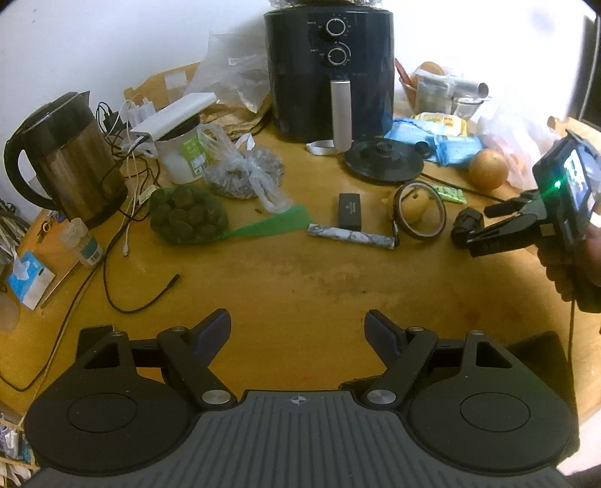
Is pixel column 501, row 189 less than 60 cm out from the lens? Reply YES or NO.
YES
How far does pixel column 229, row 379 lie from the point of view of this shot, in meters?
0.272 m
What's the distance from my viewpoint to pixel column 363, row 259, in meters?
0.356 m
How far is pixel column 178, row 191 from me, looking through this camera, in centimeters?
40.6 cm
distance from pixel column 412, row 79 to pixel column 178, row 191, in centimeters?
55.2 cm
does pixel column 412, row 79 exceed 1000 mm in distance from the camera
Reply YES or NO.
NO
